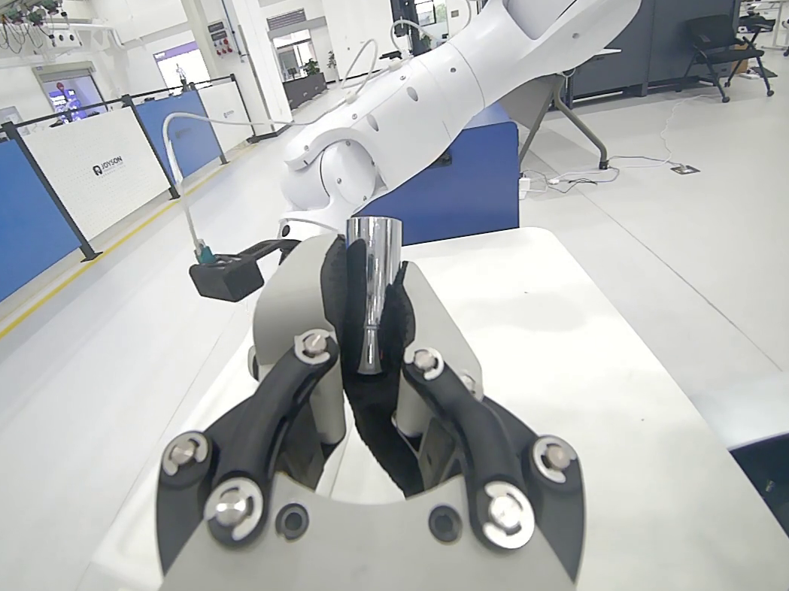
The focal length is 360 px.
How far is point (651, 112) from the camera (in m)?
3.256
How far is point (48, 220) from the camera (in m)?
2.827
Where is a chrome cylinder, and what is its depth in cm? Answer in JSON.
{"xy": [380, 234], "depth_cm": 11.8}
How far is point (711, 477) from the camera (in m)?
0.302
